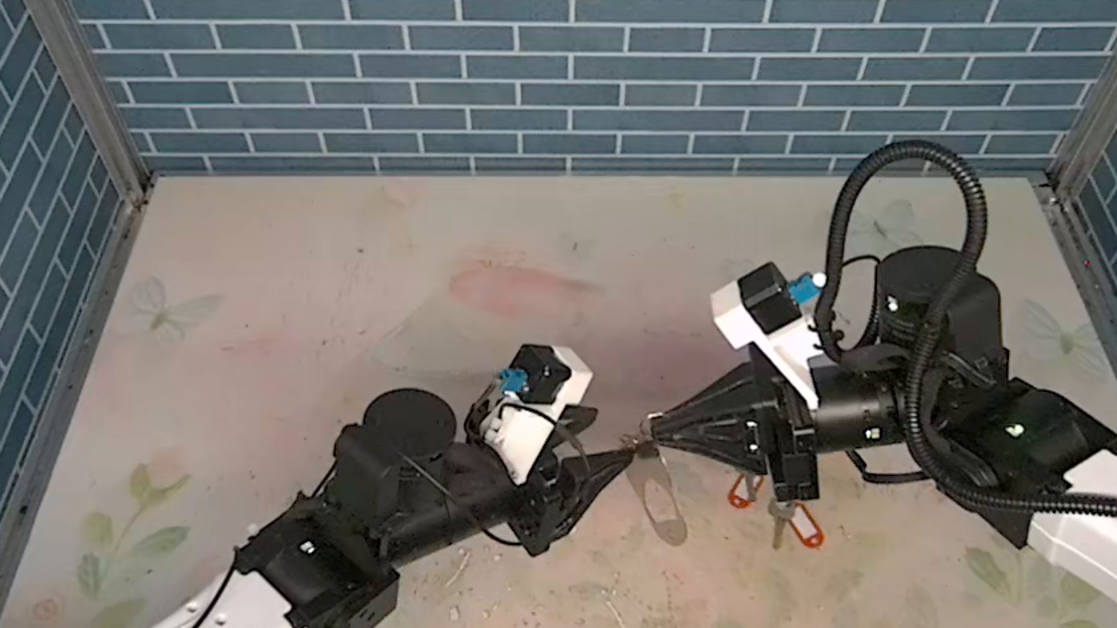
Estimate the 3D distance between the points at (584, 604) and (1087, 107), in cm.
84.9
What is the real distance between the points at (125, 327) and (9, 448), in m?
0.170
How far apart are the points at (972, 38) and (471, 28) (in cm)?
56.7
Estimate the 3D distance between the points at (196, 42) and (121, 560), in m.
0.561
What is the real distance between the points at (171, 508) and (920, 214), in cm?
91.2
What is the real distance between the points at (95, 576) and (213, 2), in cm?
60.1
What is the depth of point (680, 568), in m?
0.915
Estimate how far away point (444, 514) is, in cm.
64.2
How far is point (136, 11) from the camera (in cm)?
107.8
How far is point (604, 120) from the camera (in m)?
1.207
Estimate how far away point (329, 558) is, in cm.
59.7
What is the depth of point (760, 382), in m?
0.634
